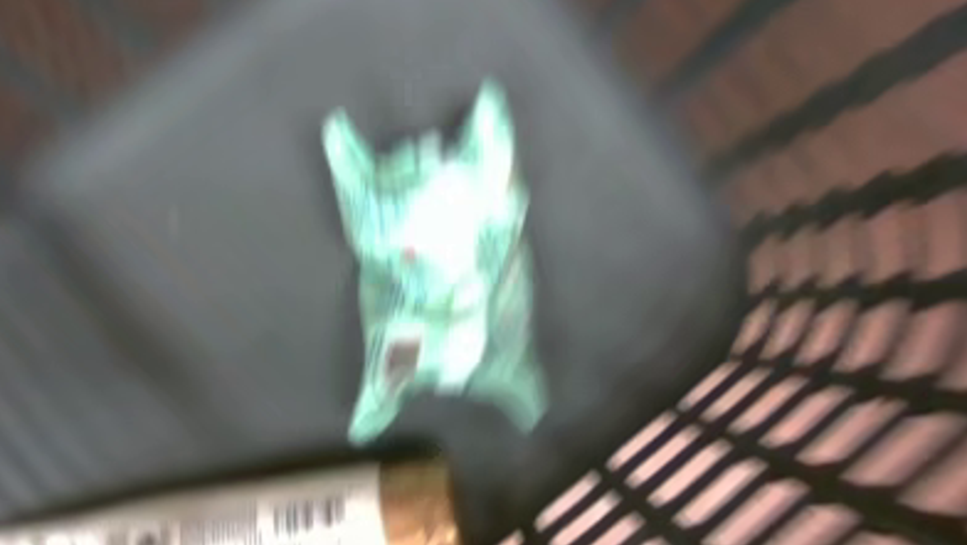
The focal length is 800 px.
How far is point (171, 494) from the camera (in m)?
0.323
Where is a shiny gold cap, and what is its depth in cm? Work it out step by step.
Position in the image: (413, 484)
Edges: (385, 532), (455, 518)
Apparent size = √((455 - 385)² + (532 - 518)²) = 71 px
Real size ≈ 2.5 cm
Depth = focal length · real size / apparent size = 800 · 2.5 / 71 = 28.2 cm
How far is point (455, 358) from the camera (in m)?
0.296
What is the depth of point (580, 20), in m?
0.326
